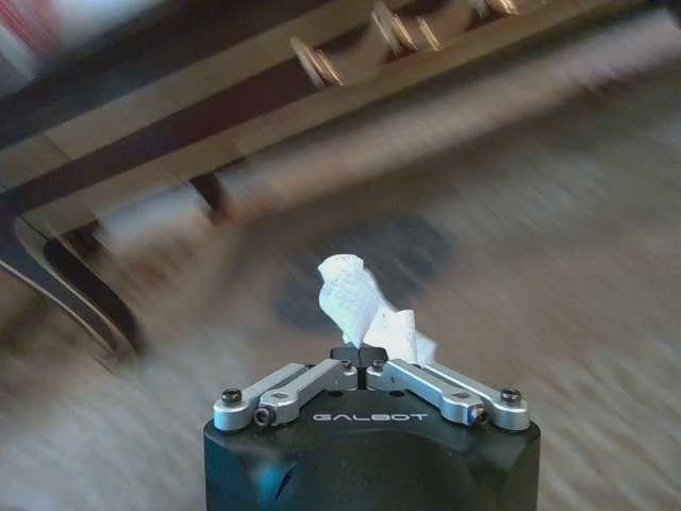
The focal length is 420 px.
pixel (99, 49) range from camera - 516 millimeters
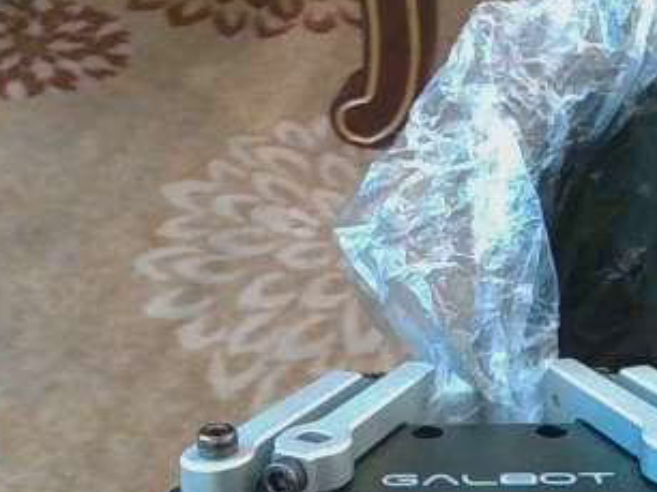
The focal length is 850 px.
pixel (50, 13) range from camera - 1061 millimeters
